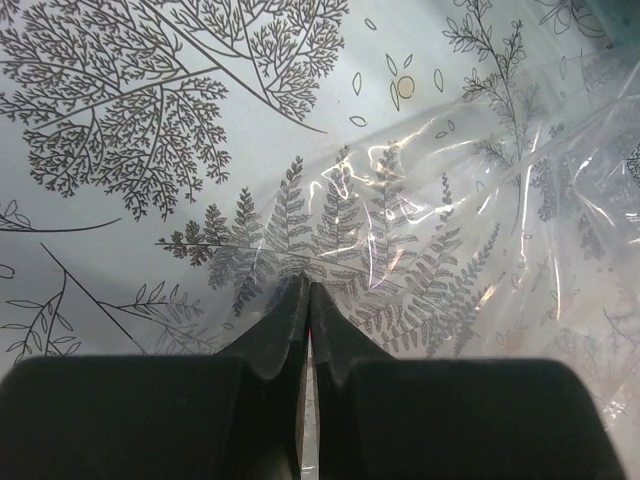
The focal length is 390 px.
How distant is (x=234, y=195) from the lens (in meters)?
0.130

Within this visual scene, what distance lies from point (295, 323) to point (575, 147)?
0.537ft

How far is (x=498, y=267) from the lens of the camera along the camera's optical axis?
191 millimetres

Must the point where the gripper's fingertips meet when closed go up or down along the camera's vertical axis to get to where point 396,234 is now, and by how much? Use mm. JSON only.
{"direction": "up", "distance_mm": 22}

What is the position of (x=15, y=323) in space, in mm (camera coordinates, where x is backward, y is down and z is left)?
(-119, 24, 91)

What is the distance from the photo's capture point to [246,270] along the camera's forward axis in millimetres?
141

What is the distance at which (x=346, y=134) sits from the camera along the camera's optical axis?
0.137 meters

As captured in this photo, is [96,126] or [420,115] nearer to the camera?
[96,126]

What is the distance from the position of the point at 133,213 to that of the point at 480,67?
13.4 cm

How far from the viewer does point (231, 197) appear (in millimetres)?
130

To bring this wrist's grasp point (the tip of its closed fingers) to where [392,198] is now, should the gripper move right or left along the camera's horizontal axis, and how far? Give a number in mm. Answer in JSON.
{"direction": "right", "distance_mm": 33}

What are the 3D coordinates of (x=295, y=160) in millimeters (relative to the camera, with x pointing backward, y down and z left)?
(-133, -28, 6)

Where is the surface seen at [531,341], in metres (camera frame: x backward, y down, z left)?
(-0.224, 0.056, -0.127)

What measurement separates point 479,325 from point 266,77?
159 mm

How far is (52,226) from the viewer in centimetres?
11.3

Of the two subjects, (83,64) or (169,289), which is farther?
(169,289)

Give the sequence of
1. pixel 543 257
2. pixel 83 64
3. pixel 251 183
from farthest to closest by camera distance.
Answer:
pixel 543 257 > pixel 251 183 > pixel 83 64

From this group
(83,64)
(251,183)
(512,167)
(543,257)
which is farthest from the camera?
(543,257)

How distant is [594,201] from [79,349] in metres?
0.241

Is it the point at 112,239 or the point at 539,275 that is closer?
the point at 112,239

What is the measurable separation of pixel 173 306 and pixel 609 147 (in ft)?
0.696

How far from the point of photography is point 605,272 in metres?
0.227

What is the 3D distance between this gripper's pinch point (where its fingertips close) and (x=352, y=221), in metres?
0.031

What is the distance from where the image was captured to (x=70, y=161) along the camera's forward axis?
0.109 metres

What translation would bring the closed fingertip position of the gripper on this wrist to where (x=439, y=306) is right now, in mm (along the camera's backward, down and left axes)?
(-36, 12, -62)

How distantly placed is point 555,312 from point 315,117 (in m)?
0.185

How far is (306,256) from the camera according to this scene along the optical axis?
0.487ft
